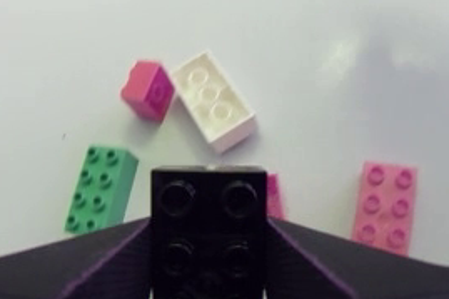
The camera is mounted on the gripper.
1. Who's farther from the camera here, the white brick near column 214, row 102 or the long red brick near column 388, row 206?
white brick
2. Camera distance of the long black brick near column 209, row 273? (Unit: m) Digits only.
0.095
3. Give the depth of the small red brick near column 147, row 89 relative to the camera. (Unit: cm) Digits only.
24.3
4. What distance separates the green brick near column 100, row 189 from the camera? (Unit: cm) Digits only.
23.2
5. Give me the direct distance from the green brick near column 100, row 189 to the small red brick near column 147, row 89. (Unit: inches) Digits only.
2.8
